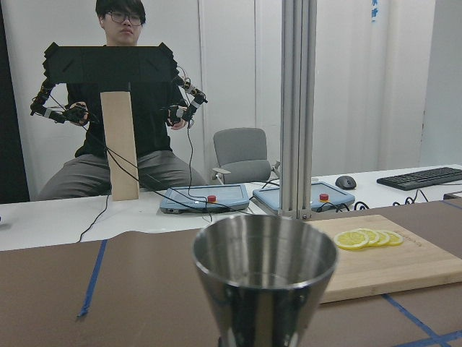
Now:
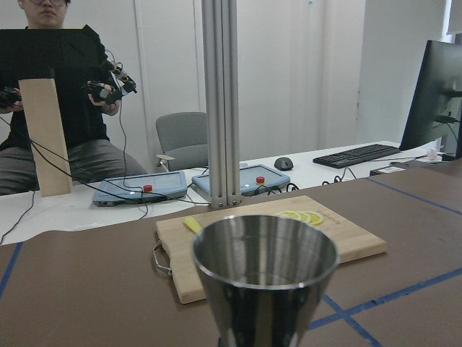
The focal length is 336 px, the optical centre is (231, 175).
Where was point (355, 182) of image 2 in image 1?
[430, 205]
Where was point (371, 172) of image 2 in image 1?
[445, 196]
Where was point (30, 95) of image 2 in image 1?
[109, 106]
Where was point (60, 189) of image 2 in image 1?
[129, 194]
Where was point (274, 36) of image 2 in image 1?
[335, 55]
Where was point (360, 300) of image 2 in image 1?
[454, 326]
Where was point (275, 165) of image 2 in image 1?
[336, 184]
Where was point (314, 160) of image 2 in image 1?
[378, 181]
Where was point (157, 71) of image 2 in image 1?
[217, 88]
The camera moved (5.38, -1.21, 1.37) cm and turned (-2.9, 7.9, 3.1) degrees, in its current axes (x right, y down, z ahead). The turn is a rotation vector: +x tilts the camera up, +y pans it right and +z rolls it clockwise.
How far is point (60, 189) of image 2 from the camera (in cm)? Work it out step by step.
Same point in image 1: (129, 194)
Lens distortion: small
Corrected for the turn = (129, 194) rotated by (2.9, -7.9, -3.1) degrees = (77, 185)
Disparity in x = 77 - 60 = 17 px
Pixels from centre = 77 - 231 = -154 px
Depth = (focal length * move right - pixels from centre * move ahead) / disparity = (336 * 5.38 - (-154) * 1.37) / 17 = (1807.68 - (-210.98)) / 17 = 2018.66 / 17 = 118.7 cm
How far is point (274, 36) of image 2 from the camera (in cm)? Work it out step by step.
Same point in image 1: (335, 55)
Lens distortion: small
Corrected for the turn = (335, 55) rotated by (2.9, -7.9, -3.1) degrees = (281, 35)
Disparity in x = 281 - 274 = 7 px, too small to triangulate
Depth ≈ 274.1 cm
